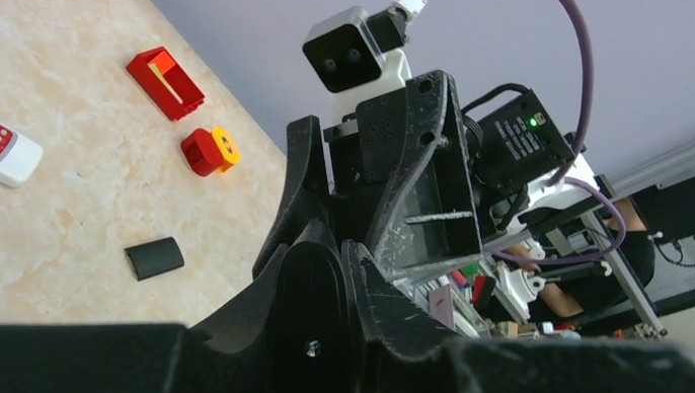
- How distant is point column 126, row 206 from point column 541, row 163 (centimetres)?
- 43.5 centimeters.
- Is point column 652, row 209 nearer to the point the photo was taken from than point column 126, row 206?
- No.
- point column 75, row 40 or point column 434, row 332 nearer to camera
- Point column 434, row 332.
